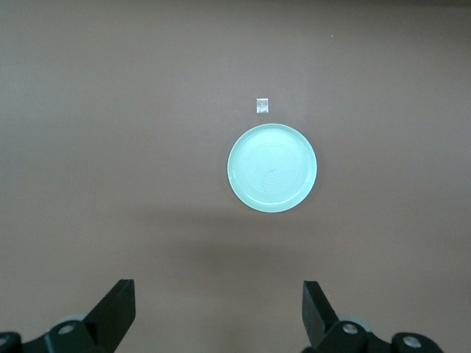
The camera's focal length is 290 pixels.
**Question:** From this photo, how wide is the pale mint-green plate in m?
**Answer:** 0.186 meters.

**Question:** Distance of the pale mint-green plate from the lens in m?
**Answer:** 0.604 meters.

